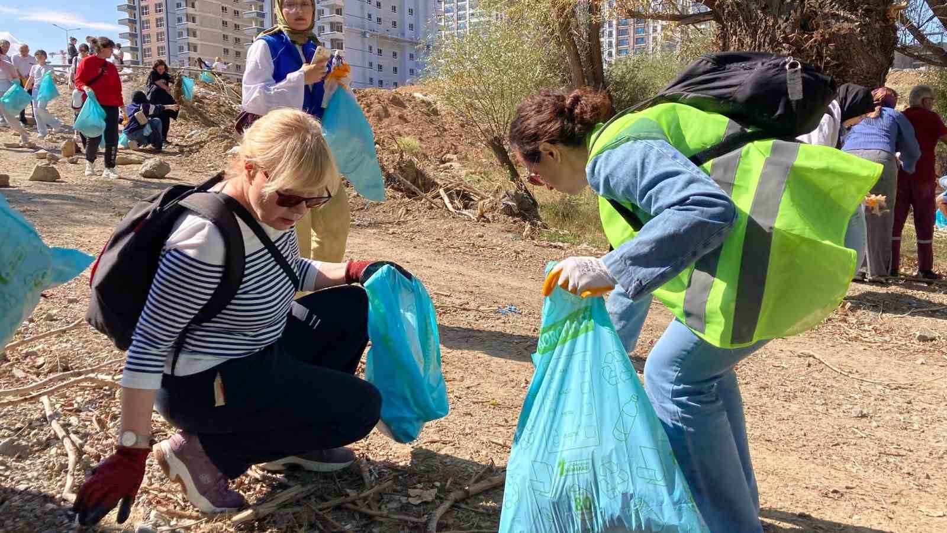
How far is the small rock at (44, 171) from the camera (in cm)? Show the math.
Endpoints: (29, 176), (60, 178)
True span ≈ 36.5 cm
Span in the image = √((60 − 29)² + (178 − 176)²) = 31 px
Focal length ≈ 720 px
Depth = focal length × true span ÷ span in the image = 720 × 36.5 ÷ 31 = 847.7 cm
